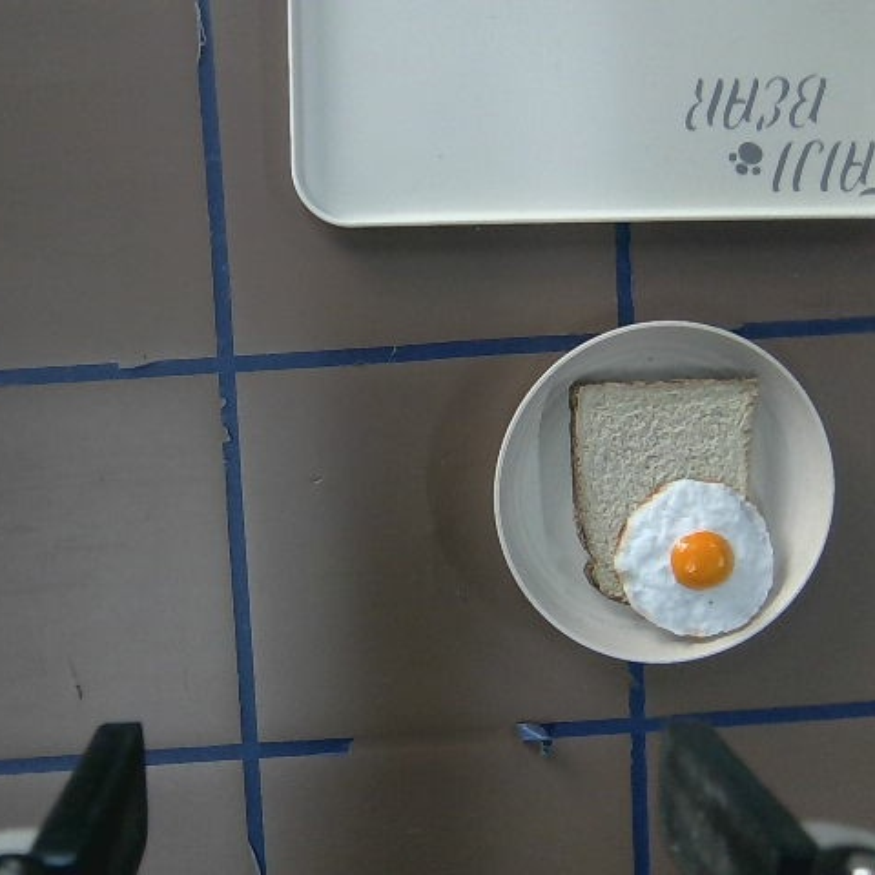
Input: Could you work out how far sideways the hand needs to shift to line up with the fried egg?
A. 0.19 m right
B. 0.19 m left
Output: A. 0.19 m right
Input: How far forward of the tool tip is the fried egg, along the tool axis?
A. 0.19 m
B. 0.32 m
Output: B. 0.32 m
